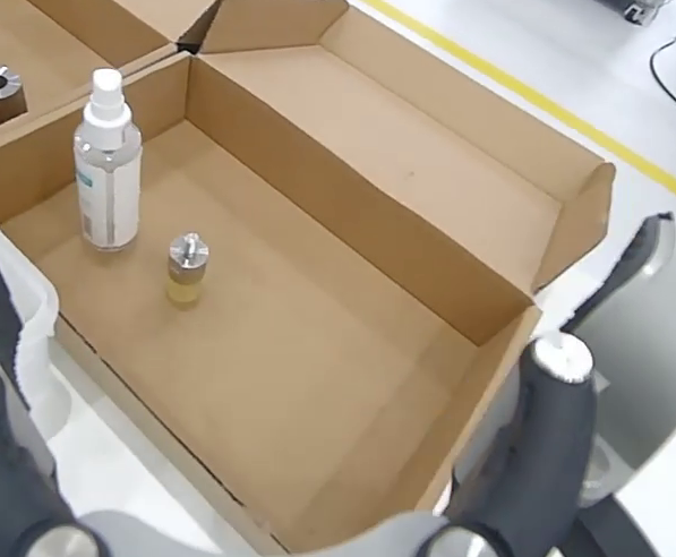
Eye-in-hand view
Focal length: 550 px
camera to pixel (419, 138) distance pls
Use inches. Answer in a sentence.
The camera sees pixel (419, 138) at a depth of 19.2 in.

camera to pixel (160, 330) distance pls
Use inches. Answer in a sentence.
The camera sees pixel (160, 330) at a depth of 13.9 in.

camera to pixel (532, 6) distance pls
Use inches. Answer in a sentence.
The camera sees pixel (532, 6) at a depth of 81.5 in.

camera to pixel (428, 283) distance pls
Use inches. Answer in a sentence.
The camera sees pixel (428, 283) at a depth of 16.1 in.

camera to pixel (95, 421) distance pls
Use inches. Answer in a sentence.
The camera sees pixel (95, 421) at a depth of 12.5 in.

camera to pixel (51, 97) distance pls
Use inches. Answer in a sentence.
The camera sees pixel (51, 97) at a depth of 16.8 in.

